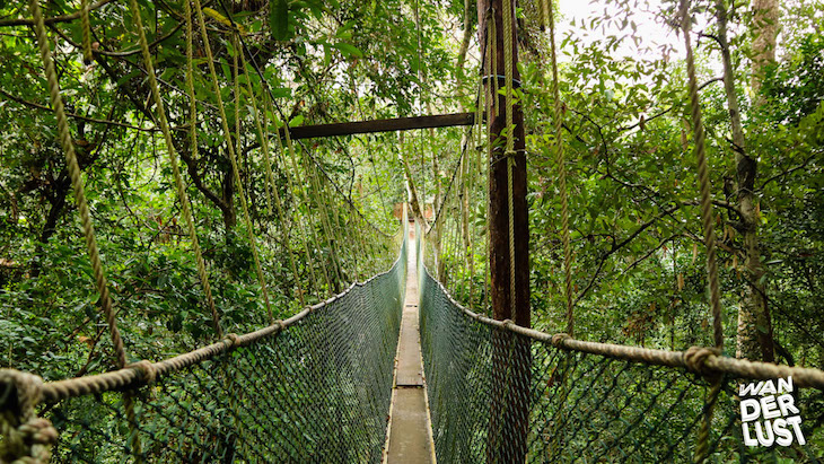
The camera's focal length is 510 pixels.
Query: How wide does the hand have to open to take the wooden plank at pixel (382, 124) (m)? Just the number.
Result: 0.08
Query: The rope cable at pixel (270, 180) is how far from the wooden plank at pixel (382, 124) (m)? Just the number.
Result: 1.36
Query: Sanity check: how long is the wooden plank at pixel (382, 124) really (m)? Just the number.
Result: 1.29
